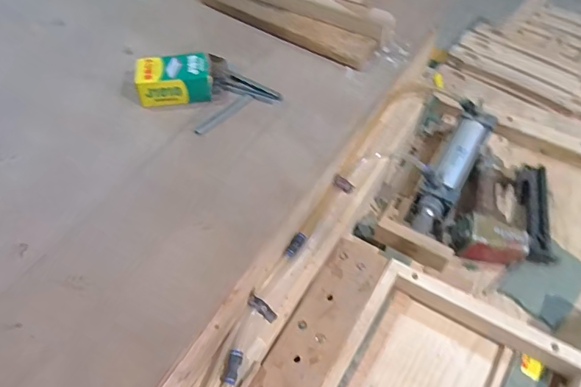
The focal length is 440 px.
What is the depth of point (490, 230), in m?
0.722
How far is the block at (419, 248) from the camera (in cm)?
69.0
